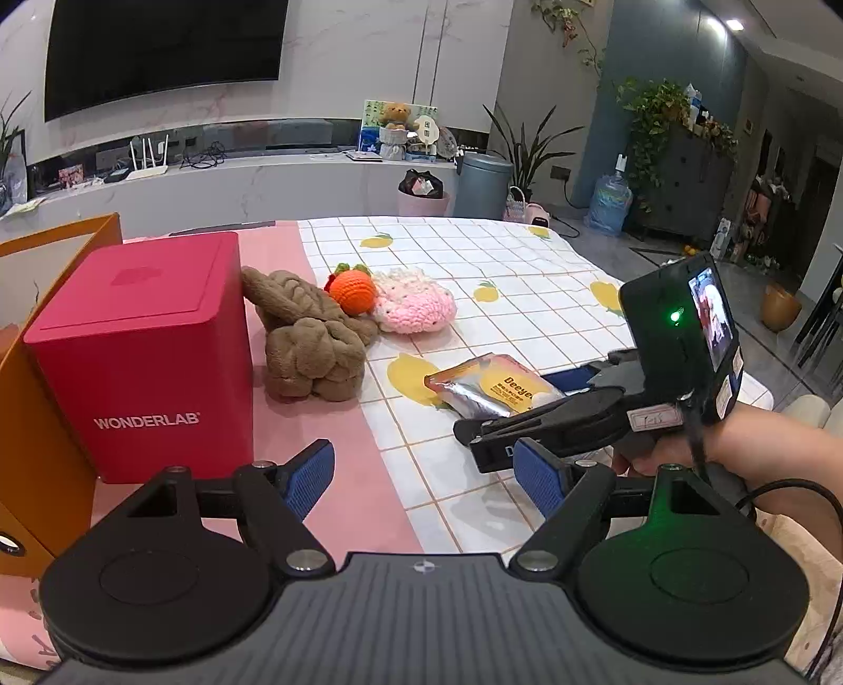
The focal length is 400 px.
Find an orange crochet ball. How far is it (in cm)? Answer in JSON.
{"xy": [352, 289], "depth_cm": 32.8}
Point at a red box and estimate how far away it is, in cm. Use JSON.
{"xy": [138, 345], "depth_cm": 14.4}
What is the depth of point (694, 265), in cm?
15.4
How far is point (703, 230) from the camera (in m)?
2.756
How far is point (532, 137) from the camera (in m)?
2.043
